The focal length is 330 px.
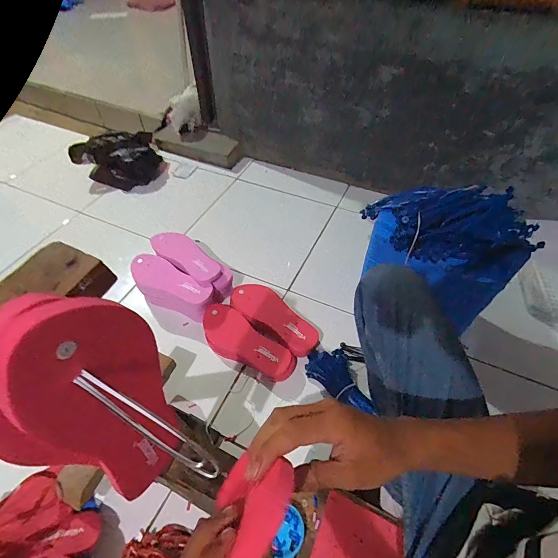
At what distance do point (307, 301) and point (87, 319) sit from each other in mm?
712

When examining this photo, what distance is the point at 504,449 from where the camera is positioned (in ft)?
1.070

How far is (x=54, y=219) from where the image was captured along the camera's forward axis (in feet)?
3.791

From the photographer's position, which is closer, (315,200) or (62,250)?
(62,250)

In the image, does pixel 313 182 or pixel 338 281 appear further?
pixel 313 182

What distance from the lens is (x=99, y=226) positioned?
1.071 meters

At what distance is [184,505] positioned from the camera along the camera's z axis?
23.95 inches

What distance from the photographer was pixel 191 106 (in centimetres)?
126.5

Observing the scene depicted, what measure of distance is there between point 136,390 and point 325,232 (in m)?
0.642

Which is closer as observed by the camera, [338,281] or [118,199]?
[338,281]

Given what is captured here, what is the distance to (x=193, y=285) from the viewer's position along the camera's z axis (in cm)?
80.4

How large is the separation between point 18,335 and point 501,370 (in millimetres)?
872

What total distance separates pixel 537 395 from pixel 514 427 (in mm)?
497

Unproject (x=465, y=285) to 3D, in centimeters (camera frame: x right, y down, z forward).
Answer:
(33.4, 1.2, 59.5)

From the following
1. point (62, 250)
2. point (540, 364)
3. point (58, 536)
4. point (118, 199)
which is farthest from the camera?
point (118, 199)

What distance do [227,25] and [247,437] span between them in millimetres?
1104

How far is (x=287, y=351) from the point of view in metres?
0.750

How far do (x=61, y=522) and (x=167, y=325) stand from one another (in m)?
0.424

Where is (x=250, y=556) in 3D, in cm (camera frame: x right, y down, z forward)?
(-1.8, 17.7, 21.1)

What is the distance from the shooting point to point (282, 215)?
111.7 cm

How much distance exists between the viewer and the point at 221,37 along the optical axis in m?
1.009

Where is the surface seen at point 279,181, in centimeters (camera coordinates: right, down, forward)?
(0.3, -34.7, 117.6)

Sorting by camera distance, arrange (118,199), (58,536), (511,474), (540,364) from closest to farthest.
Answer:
(511,474) → (58,536) → (540,364) → (118,199)
